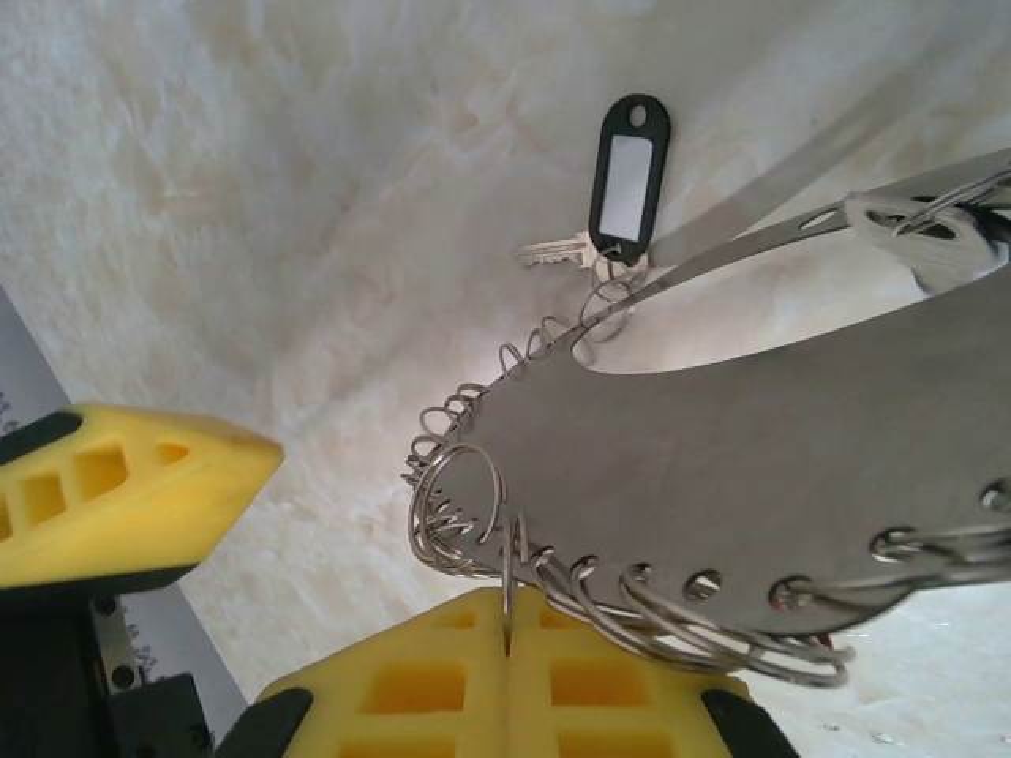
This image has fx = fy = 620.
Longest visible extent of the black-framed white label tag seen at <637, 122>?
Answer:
Roughly 49 mm at its longest.
